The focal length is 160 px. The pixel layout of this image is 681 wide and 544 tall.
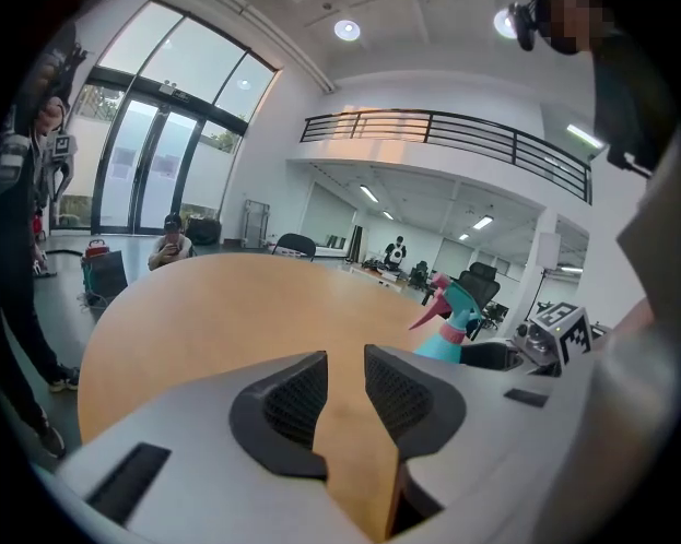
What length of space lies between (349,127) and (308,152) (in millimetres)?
1031

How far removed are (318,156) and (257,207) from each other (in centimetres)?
175.9

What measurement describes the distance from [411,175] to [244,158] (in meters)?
3.448

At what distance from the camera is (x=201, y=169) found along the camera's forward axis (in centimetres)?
233.6

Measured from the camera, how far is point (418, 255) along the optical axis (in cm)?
616.7

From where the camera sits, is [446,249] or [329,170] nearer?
[329,170]

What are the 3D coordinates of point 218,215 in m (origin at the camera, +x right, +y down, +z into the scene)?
(-2.659, -1.214, 3.015)

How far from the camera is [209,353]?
0.183 m

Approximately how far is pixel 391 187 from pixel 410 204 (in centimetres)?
101.8

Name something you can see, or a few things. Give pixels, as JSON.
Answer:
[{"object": "bottle", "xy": [447, 327]}]

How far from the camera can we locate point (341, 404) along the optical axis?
0.180 m

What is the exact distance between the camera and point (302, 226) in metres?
5.012

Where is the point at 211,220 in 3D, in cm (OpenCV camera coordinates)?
(-250.6, -100.1, 266.4)

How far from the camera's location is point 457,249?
557.7 centimetres

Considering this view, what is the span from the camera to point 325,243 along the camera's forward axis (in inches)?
250.39

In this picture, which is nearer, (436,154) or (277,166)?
(436,154)

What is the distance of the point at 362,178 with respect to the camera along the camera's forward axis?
3986 mm

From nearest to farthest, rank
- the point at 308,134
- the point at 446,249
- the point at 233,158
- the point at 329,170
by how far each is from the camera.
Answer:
the point at 233,158
the point at 308,134
the point at 329,170
the point at 446,249
